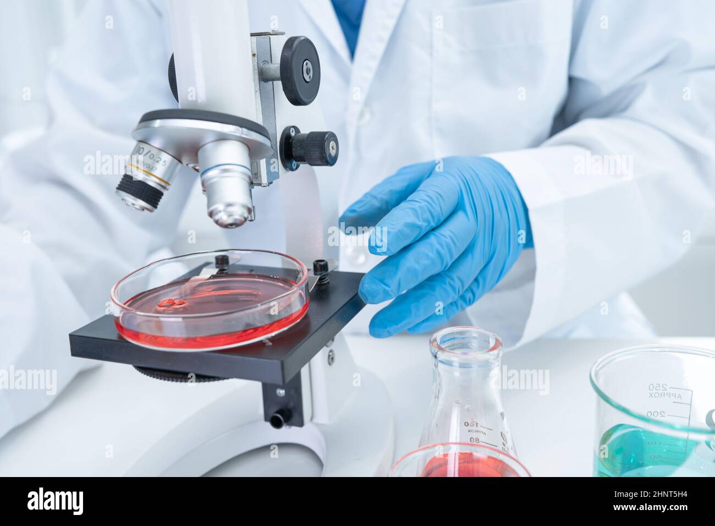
- How far back from the lens is the surface at [659, 44]?
- Roughly 20.4in.
- Tell me the distance from the camera to the microscope stage.
- Roughly 12.3in.
- What is the range offset of the microscope base at [250, 433] behind the erlenmeyer flask at [467, 390]?
- Roughly 4.3in.
- what depth is the blue nitrile glove at
- Roughly 16.0in.
